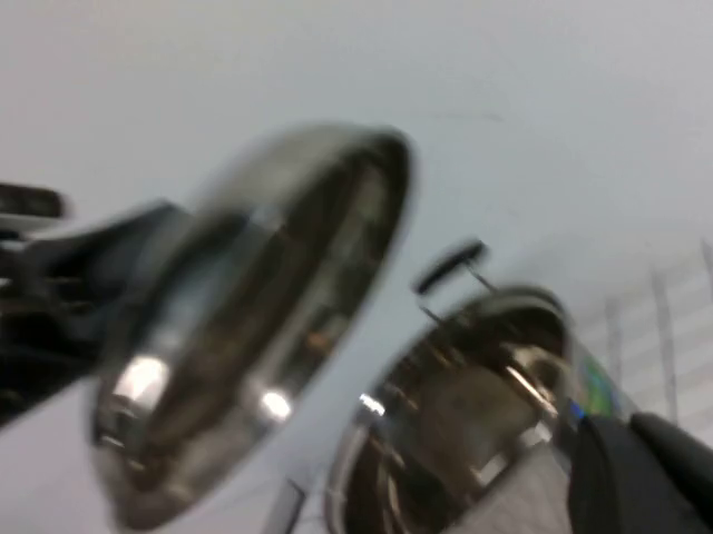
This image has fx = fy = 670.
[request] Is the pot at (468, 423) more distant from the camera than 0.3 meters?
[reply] yes
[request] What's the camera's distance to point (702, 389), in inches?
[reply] 17.6
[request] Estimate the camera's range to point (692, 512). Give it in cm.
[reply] 8.5
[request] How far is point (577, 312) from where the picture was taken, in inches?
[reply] 23.5
